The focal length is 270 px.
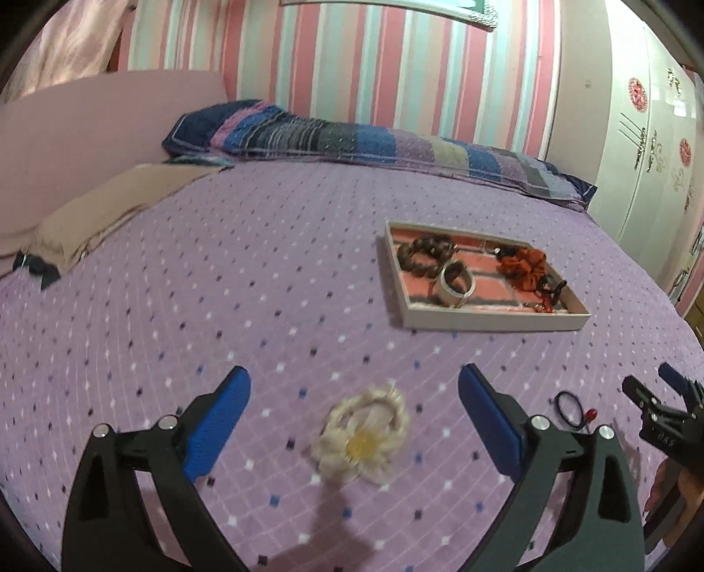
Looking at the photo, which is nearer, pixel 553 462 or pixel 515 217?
pixel 553 462

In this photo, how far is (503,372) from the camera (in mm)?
262

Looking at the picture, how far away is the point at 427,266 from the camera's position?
42.9 centimetres

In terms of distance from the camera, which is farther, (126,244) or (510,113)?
(510,113)

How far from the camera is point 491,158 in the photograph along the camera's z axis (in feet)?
3.37

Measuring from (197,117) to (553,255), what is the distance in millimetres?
1583

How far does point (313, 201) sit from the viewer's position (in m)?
0.64

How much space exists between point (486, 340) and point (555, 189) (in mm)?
1290

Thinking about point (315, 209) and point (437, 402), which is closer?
point (437, 402)

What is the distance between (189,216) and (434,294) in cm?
54.4

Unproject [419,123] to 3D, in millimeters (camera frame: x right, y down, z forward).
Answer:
(427, -1043, 1448)

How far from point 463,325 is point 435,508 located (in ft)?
0.70

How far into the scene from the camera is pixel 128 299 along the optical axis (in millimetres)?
295

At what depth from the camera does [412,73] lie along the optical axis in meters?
1.25

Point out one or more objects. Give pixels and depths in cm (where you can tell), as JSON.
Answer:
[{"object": "cream crocheted flower hair tie", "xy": [362, 436]}, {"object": "purple dotted bedspread", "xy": [220, 286], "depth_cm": 34.0}]

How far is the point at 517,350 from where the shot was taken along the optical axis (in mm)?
294

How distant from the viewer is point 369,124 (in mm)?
1489

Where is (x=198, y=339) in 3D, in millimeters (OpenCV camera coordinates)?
(-170, 56, 262)
